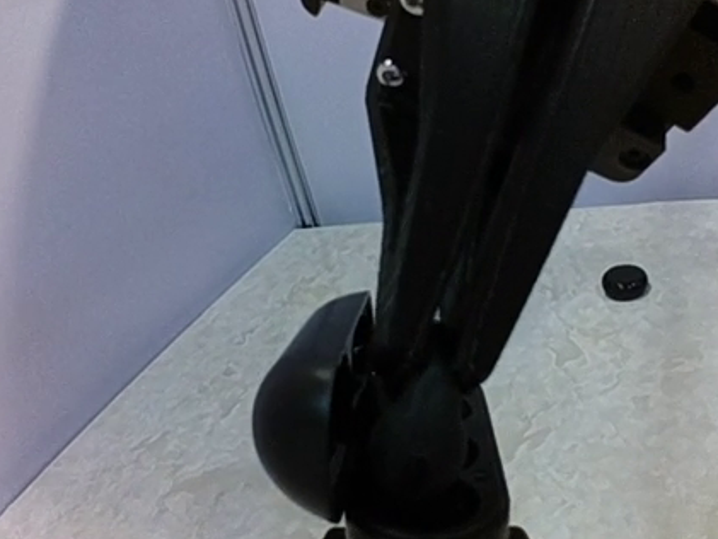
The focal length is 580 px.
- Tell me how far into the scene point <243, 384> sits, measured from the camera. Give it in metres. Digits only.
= 0.620
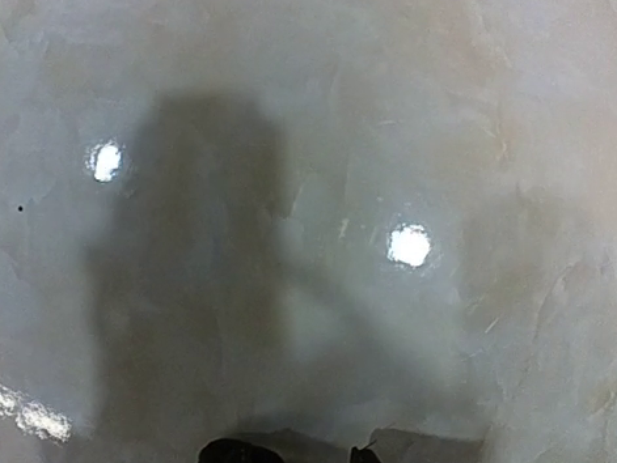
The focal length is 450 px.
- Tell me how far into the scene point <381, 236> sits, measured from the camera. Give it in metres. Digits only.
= 0.102
